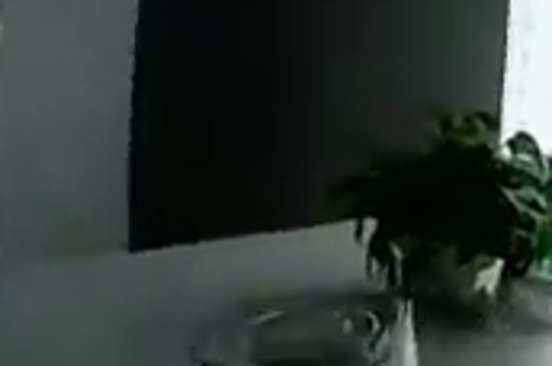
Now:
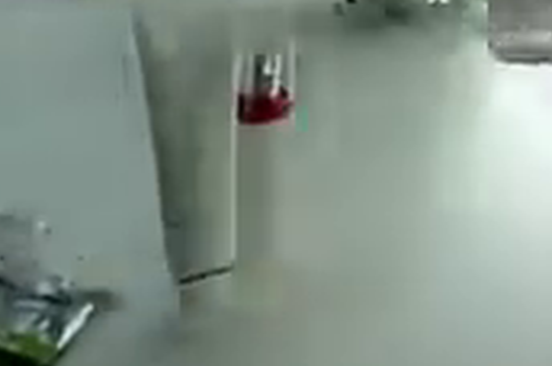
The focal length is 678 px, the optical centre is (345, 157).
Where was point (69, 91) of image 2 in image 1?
out of view
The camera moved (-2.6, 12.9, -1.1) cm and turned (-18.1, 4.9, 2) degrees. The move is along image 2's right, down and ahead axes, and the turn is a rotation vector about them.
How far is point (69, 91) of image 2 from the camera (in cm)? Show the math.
Match in image 1: out of view, so can't triangulate
Depth by eye ≈ 76.1 cm
